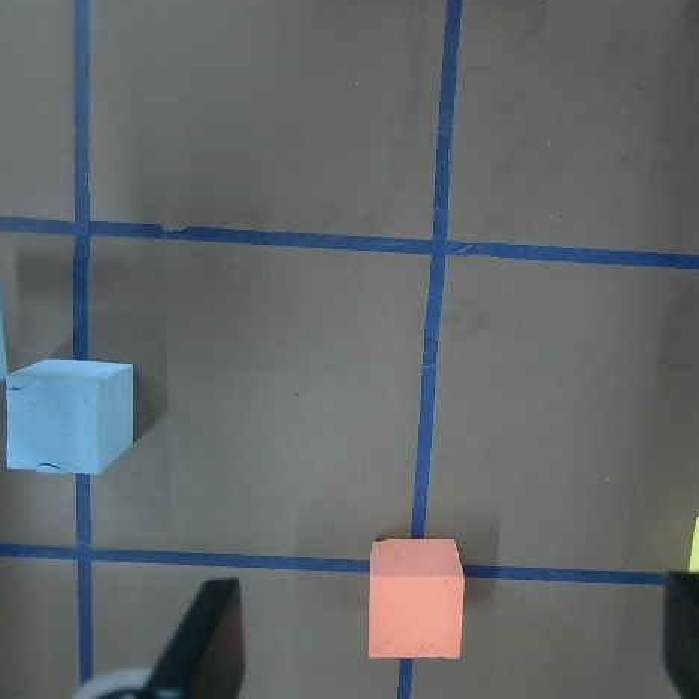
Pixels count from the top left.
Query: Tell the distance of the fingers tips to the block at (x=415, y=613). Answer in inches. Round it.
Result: The block at (x=415, y=613) is 13 inches away.
